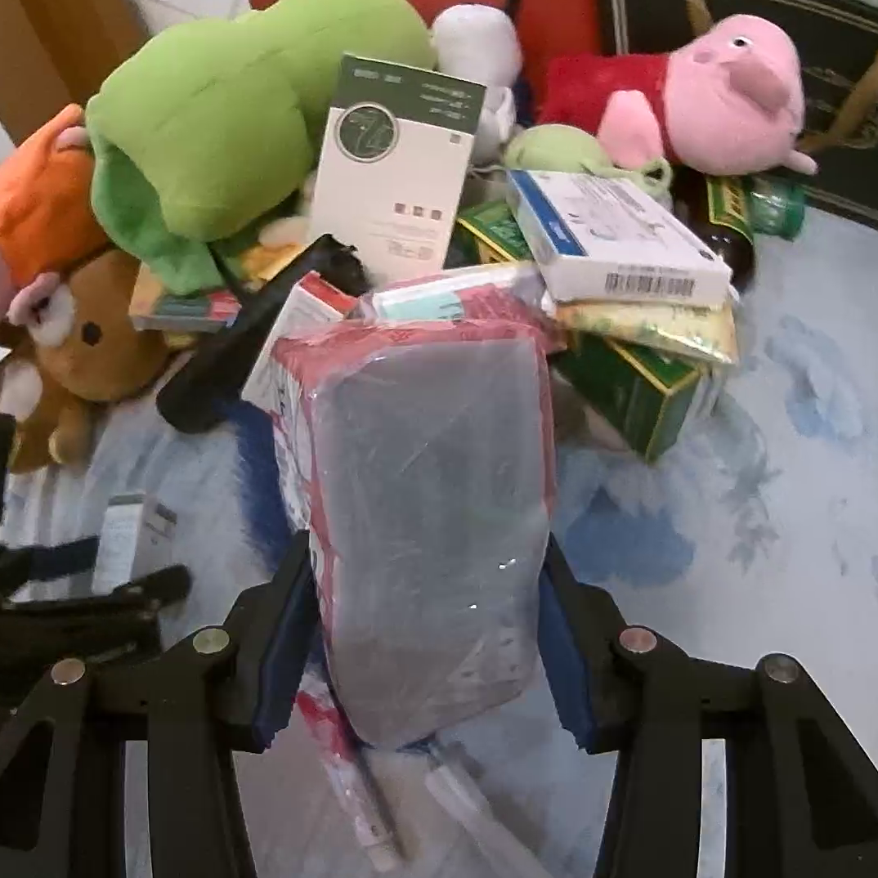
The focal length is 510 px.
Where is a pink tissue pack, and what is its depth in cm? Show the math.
Location: (426, 507)
Endpoints: (309, 529), (554, 489)
Size in pixels = sqrt((554 - 309)^2 + (529 - 489)^2) = 248 px
Actual size: about 5.0 cm
Depth = focal length * actual size / size in pixels = 510 * 5.0 / 248 = 10.3 cm
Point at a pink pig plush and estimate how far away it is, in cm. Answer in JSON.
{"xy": [720, 97], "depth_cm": 19.3}
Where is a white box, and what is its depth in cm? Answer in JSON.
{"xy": [133, 531], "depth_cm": 22.1}
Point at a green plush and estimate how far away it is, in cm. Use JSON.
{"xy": [239, 123], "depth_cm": 20.7}
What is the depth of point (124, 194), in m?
0.231
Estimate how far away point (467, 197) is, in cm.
27.6
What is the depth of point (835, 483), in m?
0.180
